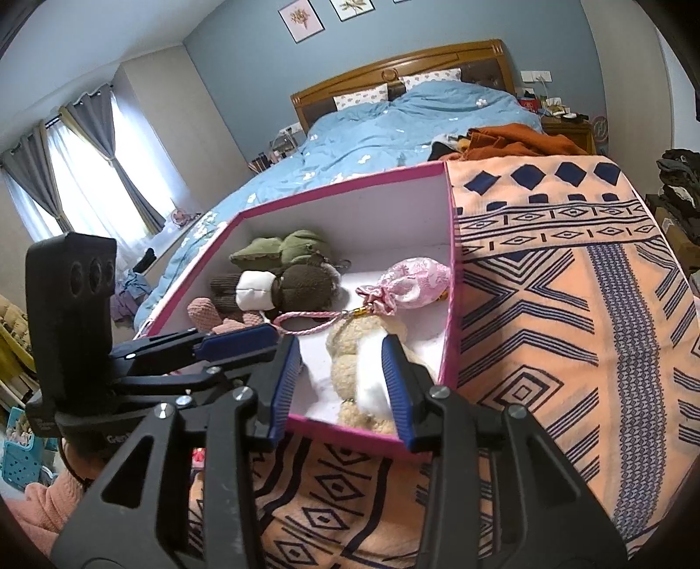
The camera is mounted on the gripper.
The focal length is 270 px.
distance camera the point at <546, 214>
Measure in centimetres. Roughly is fine. Say it as you would aloud. twenty-six centimetres
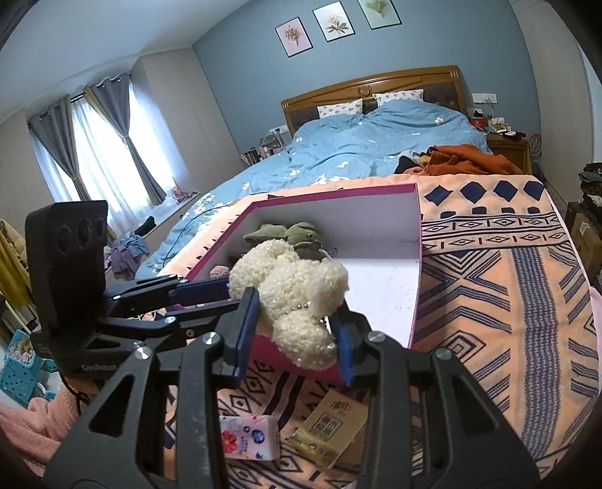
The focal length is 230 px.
distance camera the point at <152, 163>
Measure in centimetres. Roughly is fine. Say it as you would aloud. two hundred twenty-three centimetres
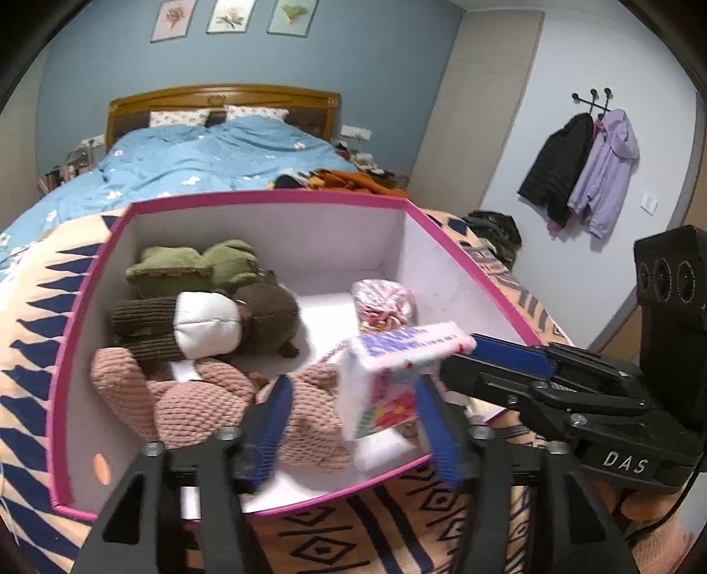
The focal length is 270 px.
distance camera the point at <545, 388>
Measure in centimetres. Roughly is fine. Say it as you would aloud. nine centimetres
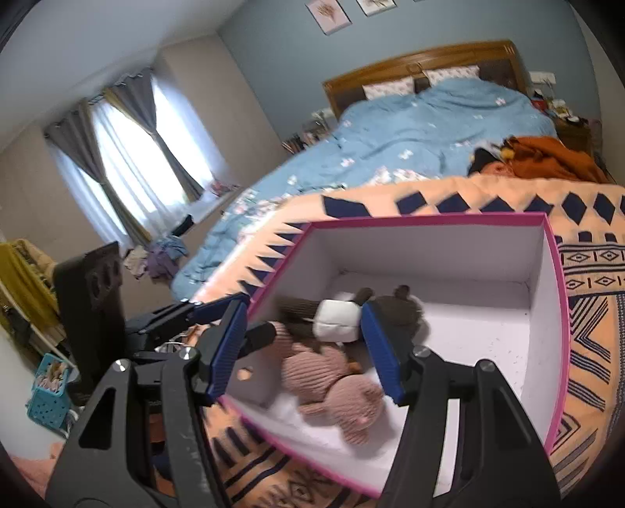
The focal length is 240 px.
distance camera the point at <218, 252>
Measure in centimetres. Roughly is fine. Say it as you would aloud. one hundred three centimetres
